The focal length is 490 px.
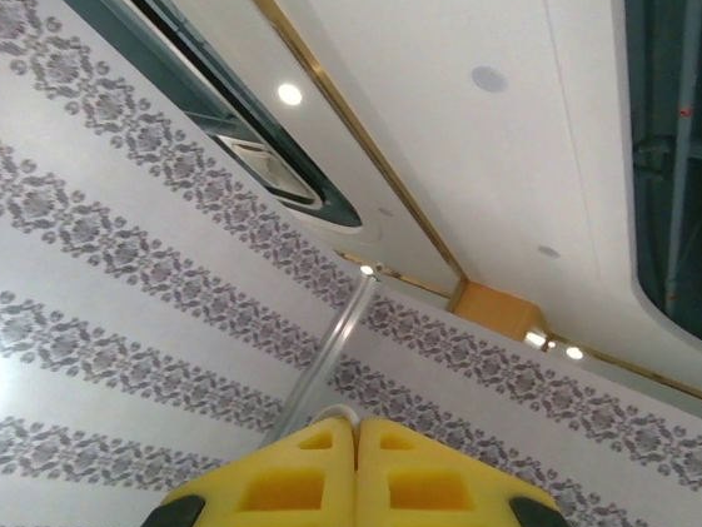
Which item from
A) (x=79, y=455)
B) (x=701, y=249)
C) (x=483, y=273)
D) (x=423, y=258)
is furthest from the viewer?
(x=423, y=258)

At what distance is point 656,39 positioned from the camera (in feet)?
5.462

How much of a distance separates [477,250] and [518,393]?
2.977 m

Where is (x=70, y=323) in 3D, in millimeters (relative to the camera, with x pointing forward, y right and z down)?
(599, -343, 74)

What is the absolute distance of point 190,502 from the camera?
0.207 feet

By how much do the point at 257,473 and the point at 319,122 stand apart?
312.0 centimetres

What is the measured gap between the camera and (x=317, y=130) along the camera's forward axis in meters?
3.187

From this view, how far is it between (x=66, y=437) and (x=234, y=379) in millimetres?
262

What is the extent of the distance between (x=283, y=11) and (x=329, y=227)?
9.276ft

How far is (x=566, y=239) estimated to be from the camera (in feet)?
9.219

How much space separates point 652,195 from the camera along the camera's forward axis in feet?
7.631

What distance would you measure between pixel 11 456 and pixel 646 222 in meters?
2.729

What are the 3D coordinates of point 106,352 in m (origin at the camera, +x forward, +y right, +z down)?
(0.645, -0.321, 0.117)

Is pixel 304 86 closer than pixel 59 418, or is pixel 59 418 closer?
pixel 59 418

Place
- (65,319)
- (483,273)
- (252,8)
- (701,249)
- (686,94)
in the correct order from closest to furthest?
(65,319) → (686,94) → (252,8) → (701,249) → (483,273)

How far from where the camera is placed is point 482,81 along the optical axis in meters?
1.980

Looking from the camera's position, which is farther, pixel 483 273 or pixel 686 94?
pixel 483 273

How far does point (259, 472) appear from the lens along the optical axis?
0.073 m

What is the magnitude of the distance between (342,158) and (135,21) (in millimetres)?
1655

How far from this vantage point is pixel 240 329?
808 millimetres

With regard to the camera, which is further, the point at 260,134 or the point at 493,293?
the point at 493,293

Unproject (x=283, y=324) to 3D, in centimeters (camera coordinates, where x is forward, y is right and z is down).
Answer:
(87.6, -12.0, 10.9)

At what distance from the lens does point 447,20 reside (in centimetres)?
178.3
